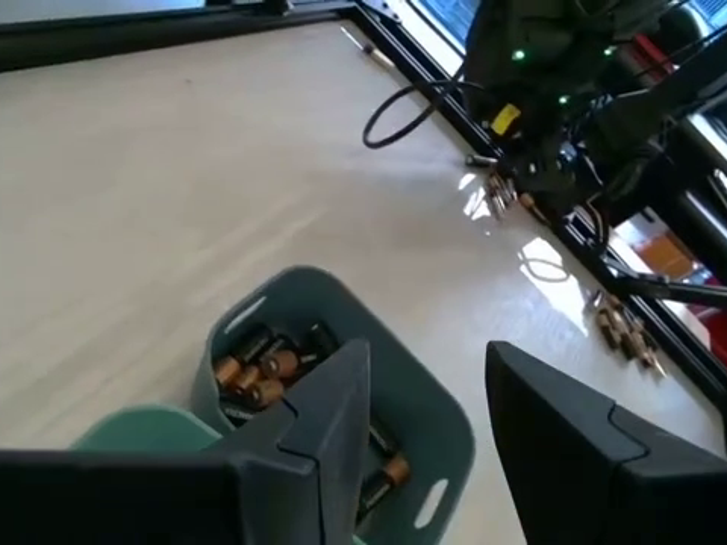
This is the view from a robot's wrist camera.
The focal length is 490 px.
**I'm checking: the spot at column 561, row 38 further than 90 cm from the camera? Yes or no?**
no

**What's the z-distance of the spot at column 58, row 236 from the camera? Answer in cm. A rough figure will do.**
28 cm

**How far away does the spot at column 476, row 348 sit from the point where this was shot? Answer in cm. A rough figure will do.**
43 cm

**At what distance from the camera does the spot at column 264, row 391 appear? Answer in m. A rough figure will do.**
0.27 m

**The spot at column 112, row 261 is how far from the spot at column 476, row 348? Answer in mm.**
290 mm

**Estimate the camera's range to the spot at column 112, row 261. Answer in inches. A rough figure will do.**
11 in

